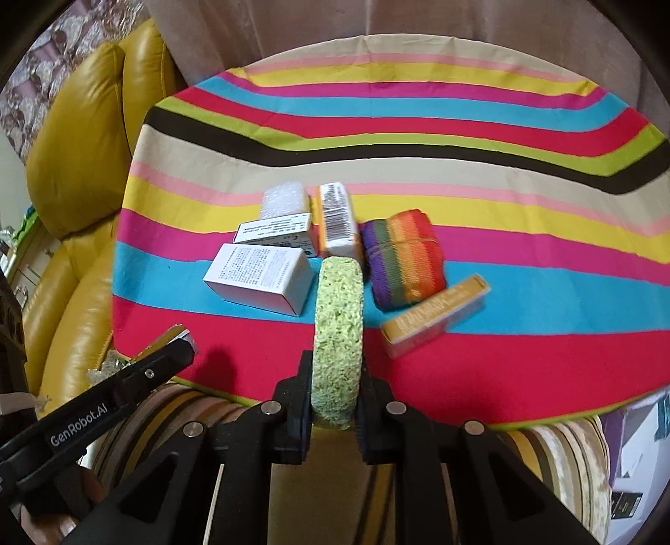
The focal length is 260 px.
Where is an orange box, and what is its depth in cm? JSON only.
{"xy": [337, 218], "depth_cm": 17.5}
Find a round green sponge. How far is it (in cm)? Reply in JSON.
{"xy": [338, 327], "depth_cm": 9.1}
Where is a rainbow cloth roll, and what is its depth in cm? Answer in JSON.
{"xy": [401, 258], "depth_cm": 16.9}
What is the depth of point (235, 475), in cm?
4.8
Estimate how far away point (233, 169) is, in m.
0.32
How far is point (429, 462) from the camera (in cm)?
5.2
